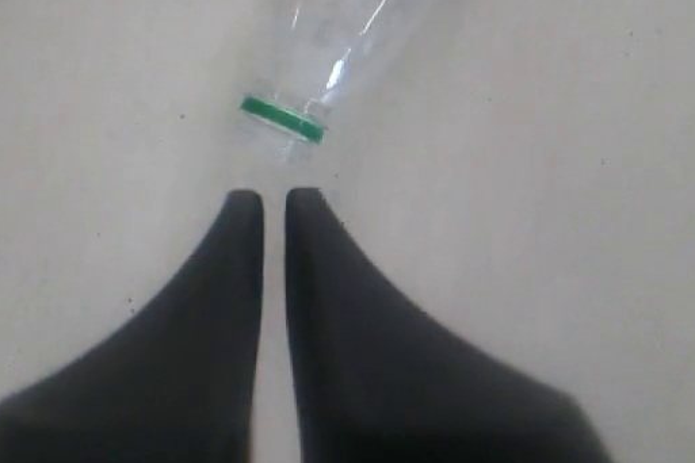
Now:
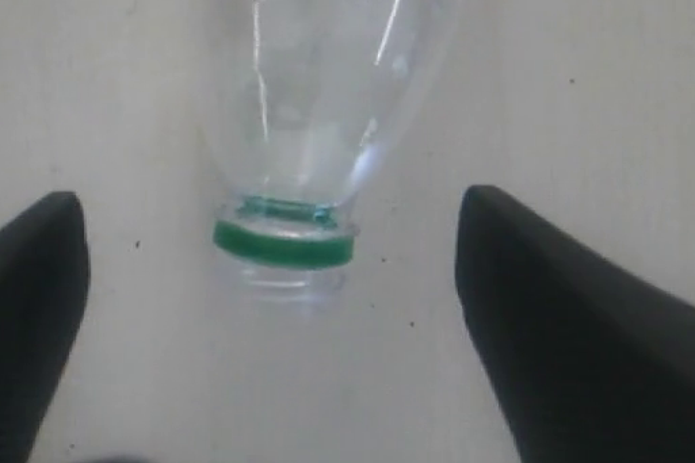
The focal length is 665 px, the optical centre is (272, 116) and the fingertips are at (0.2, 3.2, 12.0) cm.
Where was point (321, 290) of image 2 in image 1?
[296, 151]
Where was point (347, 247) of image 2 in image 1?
[318, 133]
